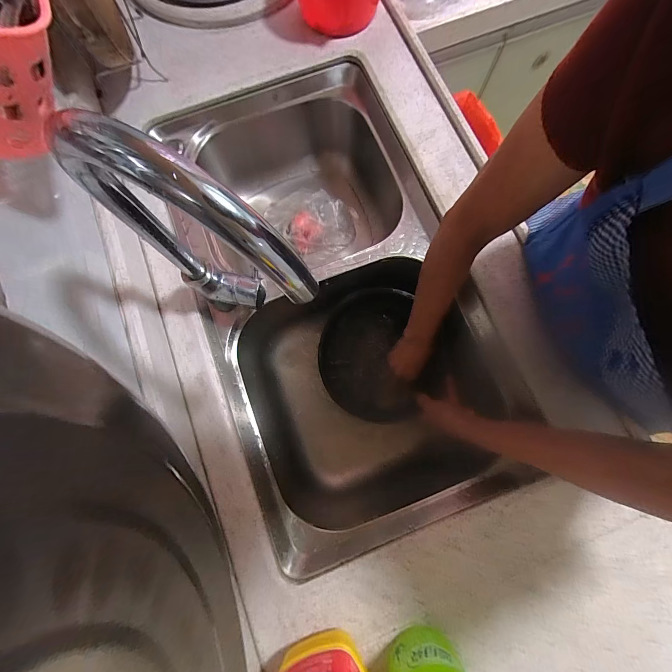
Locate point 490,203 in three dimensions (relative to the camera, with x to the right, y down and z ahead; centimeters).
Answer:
(15.3, -13.1, 30.3)

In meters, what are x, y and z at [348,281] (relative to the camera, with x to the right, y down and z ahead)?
(0.023, -0.097, 0.551)

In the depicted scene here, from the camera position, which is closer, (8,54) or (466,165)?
(8,54)

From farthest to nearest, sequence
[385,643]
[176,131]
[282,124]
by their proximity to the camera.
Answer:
[282,124] > [176,131] > [385,643]

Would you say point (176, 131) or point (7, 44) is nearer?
point (7, 44)

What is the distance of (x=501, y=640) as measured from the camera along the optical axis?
365mm

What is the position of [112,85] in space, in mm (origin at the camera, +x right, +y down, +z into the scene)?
(-391, -439, 538)

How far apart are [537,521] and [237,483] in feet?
1.277

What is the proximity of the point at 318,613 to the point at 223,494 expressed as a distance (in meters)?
0.183

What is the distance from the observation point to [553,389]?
1.375ft

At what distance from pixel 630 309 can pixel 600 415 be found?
257 millimetres

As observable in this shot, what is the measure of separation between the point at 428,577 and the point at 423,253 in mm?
455

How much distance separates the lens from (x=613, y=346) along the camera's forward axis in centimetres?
24.0

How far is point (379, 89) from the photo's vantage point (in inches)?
21.11

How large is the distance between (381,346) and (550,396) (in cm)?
27.9

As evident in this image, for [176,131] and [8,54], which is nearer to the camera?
[8,54]

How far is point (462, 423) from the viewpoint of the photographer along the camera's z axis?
430 mm

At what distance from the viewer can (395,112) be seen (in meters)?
0.528

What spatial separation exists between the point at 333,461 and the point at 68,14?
0.729m

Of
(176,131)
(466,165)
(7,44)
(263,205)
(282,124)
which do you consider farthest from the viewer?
(263,205)

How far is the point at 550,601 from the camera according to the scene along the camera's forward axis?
1.212ft

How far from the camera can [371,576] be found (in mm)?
380

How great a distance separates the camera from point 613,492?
30.3 centimetres
